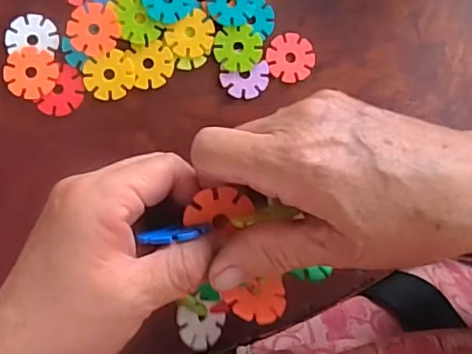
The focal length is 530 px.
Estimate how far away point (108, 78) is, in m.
0.33
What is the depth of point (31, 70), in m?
0.32
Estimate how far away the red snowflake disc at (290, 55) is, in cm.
34.7
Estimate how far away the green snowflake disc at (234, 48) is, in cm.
34.3
